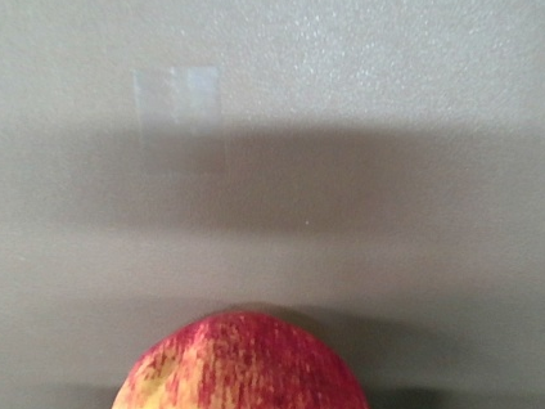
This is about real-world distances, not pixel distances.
**Measure how far the spot at (x=361, y=4) and the spot at (x=341, y=243) are from each other. Answer in a sentence.**
The Euclidean distance from the spot at (x=361, y=4) to the spot at (x=341, y=243) measures 2.5 inches.

**Checking: how far is the spot at (x=501, y=35) from my camera right now? Answer in a sentence.**
The camera's distance to the spot at (x=501, y=35) comes out to 5.1 inches.

**Please tell me the depth of the spot at (x=341, y=243) as seen from the camera. Answer in a sentence.**
The z-distance from the camera to the spot at (x=341, y=243) is 5.6 inches.

**What's the range from the camera to the spot at (x=361, y=4)? Answer in a sentence.**
The camera sees the spot at (x=361, y=4) at a depth of 5.1 inches.

**Let me check the distance from the spot at (x=296, y=260) to the spot at (x=494, y=134). Answer in a sentence.**
distance from the spot at (x=296, y=260) to the spot at (x=494, y=134) is roughly 2.5 inches

**camera to the spot at (x=494, y=134) distance pls
Answer in a sentence.**
Relative to the camera, the spot at (x=494, y=134) sits at a depth of 5.2 inches.

**camera to the spot at (x=296, y=260) distance pls
Answer in a sentence.**
Looking through the camera, the spot at (x=296, y=260) is about 5.7 inches away.

